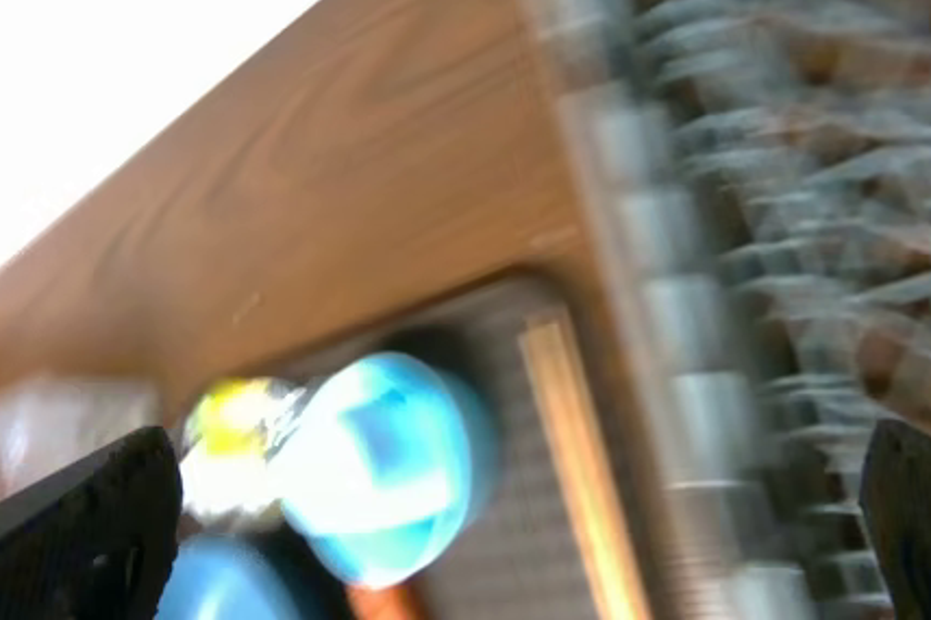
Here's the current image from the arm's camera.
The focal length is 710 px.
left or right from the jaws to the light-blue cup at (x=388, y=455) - left
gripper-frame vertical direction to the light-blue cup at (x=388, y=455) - down
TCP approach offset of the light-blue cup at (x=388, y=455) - 21.8 cm
